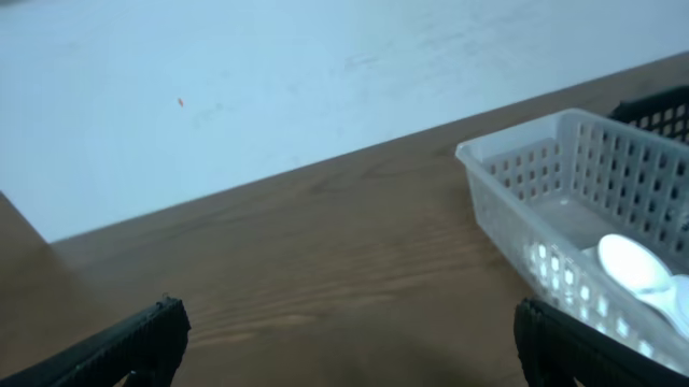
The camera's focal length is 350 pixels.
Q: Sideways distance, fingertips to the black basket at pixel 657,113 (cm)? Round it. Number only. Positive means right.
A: 29
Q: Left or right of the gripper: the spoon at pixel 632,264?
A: right
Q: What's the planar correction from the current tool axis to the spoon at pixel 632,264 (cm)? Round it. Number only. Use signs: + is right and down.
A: [22, 9]
